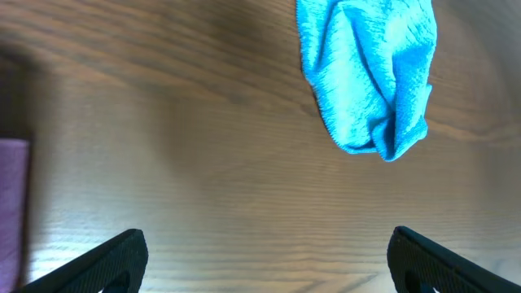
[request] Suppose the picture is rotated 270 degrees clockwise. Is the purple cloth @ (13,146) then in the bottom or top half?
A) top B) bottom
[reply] B
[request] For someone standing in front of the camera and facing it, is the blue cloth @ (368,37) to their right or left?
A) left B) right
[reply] A
